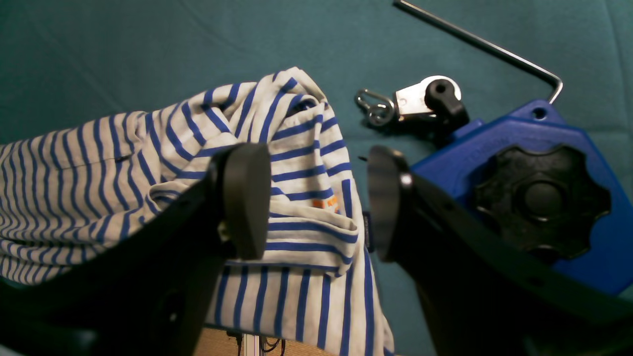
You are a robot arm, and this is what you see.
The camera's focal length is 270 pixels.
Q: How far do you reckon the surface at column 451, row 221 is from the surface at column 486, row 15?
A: 21.6 cm
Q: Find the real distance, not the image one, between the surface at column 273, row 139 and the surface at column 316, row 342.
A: 15.9 cm
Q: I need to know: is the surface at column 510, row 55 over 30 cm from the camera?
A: no
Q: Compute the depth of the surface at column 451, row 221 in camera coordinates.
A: 6.7 cm
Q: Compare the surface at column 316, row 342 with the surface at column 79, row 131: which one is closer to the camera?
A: the surface at column 316, row 342
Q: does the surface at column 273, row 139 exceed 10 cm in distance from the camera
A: yes
